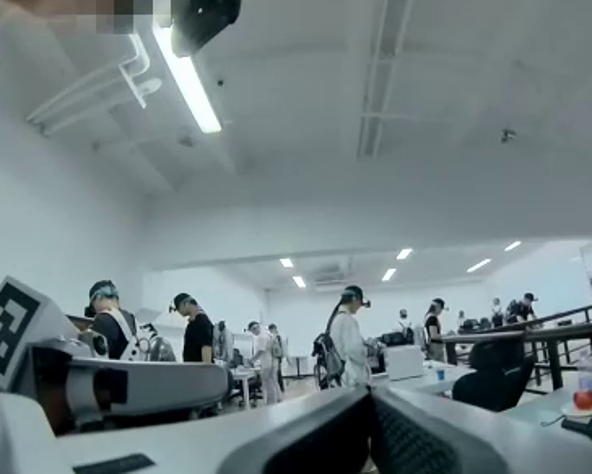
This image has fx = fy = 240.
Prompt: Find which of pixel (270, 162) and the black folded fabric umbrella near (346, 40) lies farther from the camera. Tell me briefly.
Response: This photo doesn't show any black folded fabric umbrella.

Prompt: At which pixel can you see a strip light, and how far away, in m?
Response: (187, 85), 1.75 m

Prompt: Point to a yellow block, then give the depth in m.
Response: I can't see the yellow block here.

